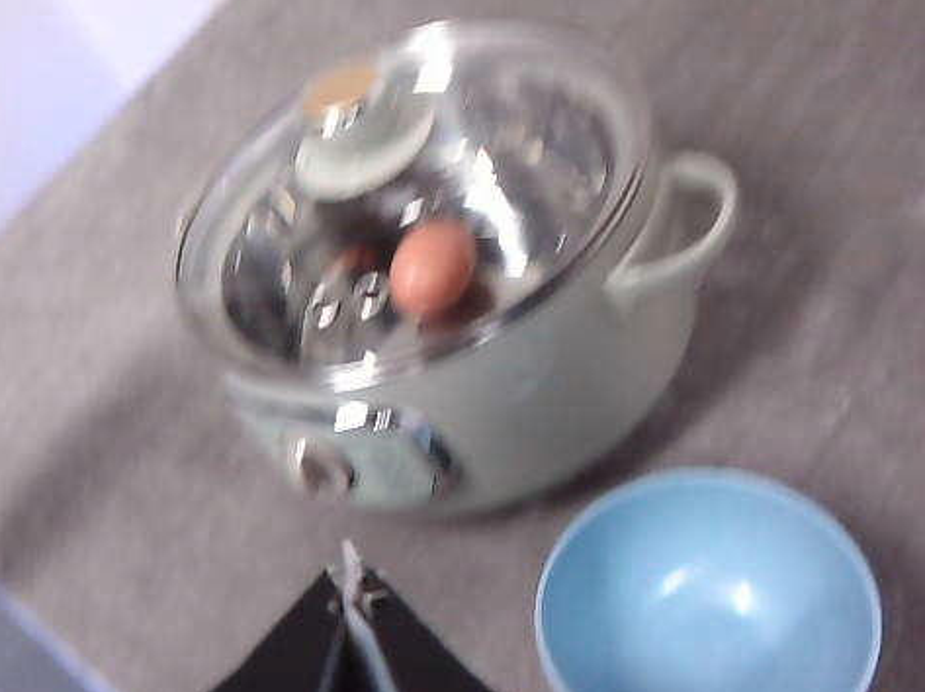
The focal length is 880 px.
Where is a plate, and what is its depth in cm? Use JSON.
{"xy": [708, 618], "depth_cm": 37.1}
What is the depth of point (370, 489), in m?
0.414
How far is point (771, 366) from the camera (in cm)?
43.9
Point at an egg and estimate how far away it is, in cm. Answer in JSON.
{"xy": [435, 264], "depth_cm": 45.4}
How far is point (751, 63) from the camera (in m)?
0.569
